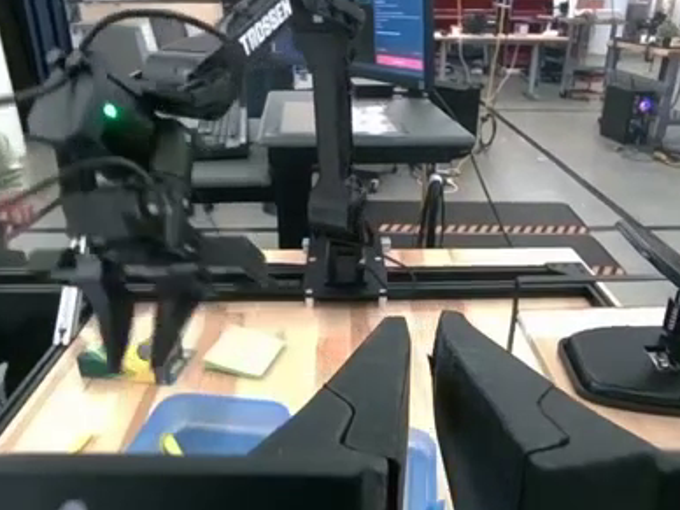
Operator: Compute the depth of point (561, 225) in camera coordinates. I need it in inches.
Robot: 113.6 inches
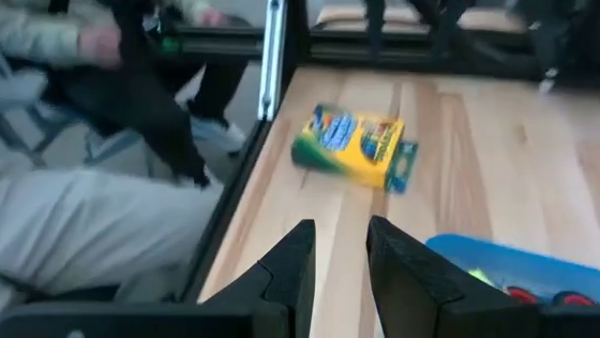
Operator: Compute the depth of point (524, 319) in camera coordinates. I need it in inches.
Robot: 1.5 inches
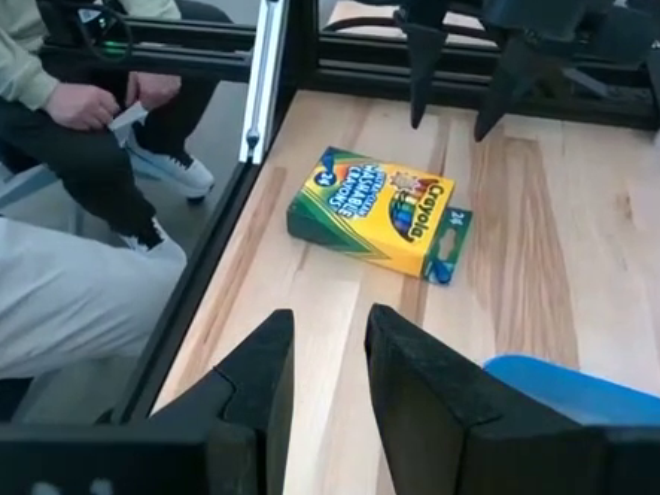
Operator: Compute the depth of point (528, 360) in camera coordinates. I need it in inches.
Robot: 10.0 inches
